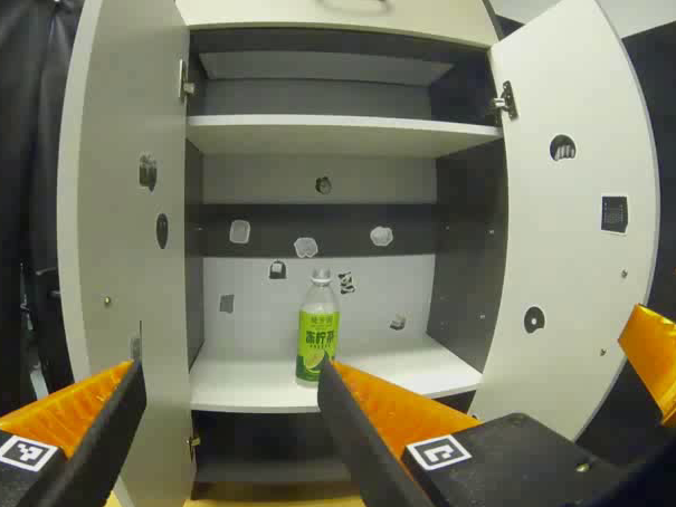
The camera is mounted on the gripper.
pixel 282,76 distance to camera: 0.61 m.
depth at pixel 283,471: 0.53 m.
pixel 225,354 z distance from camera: 0.64 m.
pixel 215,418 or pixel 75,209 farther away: Pixel 215,418.
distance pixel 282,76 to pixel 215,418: 0.82 m.
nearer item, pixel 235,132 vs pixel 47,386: Pixel 235,132.
